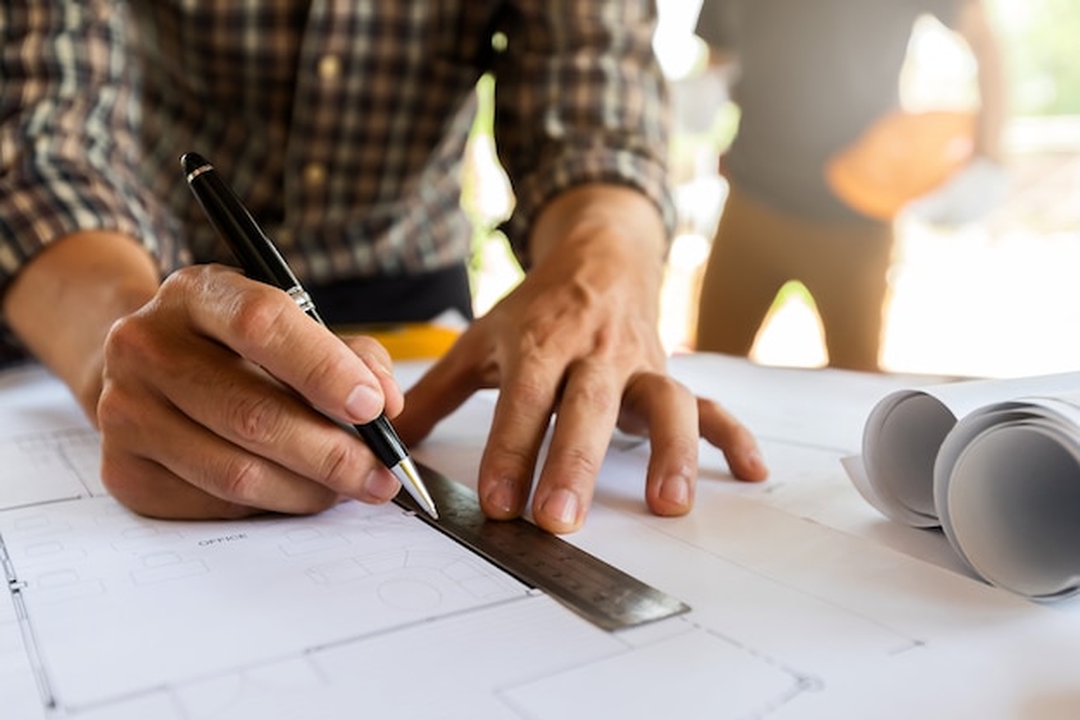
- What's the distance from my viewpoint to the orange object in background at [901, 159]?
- 2.29 meters
